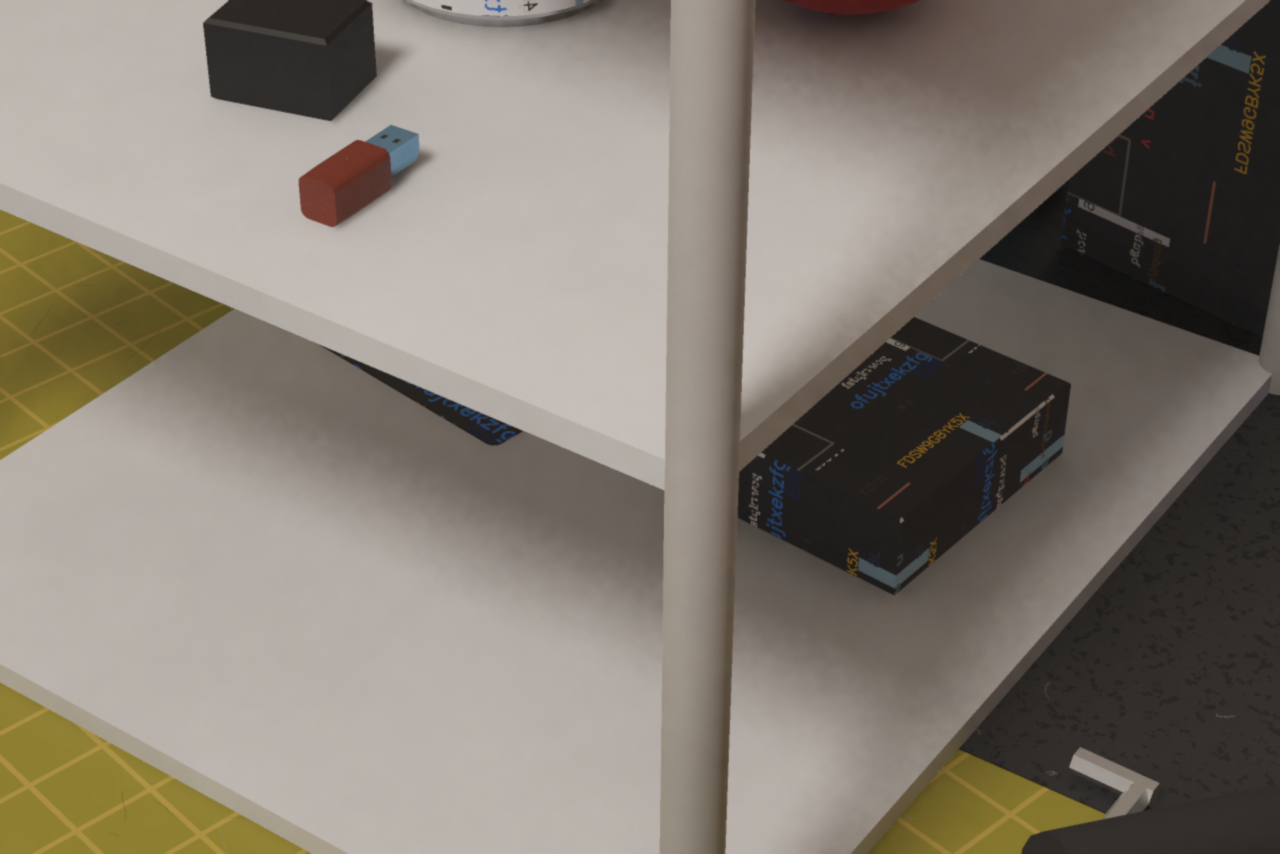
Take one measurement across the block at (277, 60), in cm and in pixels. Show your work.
Real size: about 4.0 cm
Edges: (207, 60), (375, 60)
Size in pixels = 375 - 207 = 168 px
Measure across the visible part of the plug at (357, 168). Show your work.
Real size: about 1.4 cm
Edges: (343, 148), (377, 198)
Size in pixels = sqrt((377 - 343)^2 + (198 - 148)^2) = 60 px
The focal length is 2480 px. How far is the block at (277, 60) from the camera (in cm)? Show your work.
Distance = focal length * real size / size in pixels = 2480 * 4.0 / 168 = 59.0 cm
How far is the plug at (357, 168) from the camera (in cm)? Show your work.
Distance = focal length * real size / size in pixels = 2480 * 1.4 / 60 = 57.9 cm
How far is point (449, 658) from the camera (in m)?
0.68
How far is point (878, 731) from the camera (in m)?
0.66
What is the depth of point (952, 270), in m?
0.55
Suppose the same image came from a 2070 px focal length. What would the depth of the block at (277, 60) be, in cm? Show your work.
Distance = focal length * real size / size in pixels = 2070 * 4.0 / 168 = 49.3 cm
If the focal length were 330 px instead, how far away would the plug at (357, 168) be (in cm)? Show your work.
Distance = focal length * real size / size in pixels = 330 * 1.4 / 60 = 7.7 cm
